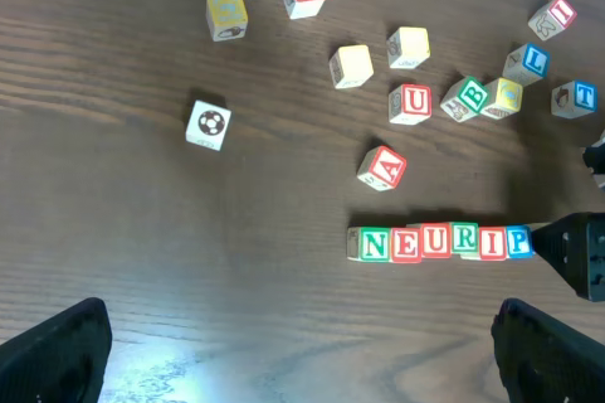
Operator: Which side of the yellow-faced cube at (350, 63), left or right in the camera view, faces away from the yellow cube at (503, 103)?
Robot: Left.
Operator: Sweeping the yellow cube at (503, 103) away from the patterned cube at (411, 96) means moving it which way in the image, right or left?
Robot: Right.
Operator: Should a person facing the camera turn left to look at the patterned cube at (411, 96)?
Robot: Yes.
